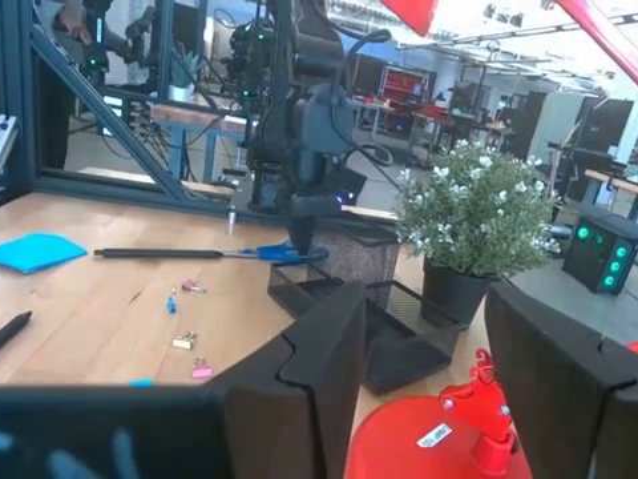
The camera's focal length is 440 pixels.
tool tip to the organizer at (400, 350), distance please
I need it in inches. 11.9 inches.
